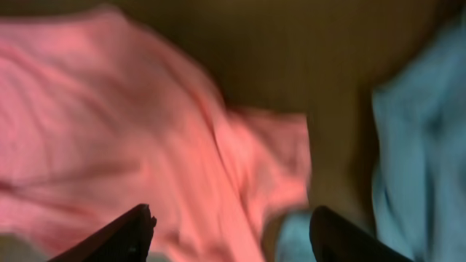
Input: what's the forward distance to the grey-blue garment located at (419, 102) from the fingertips along the approach axis
Measure in centimetres.
Output: 11.8
Input: How far to the left or right of where the gripper is pointing is the grey-blue garment located at (419, 102) in centimetres? Count right as positive.
Output: 15.9
